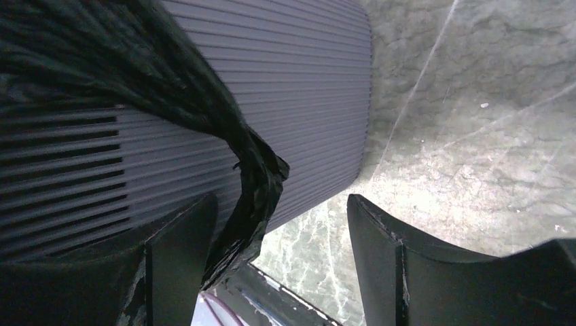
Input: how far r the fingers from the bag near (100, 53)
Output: 9.6 cm
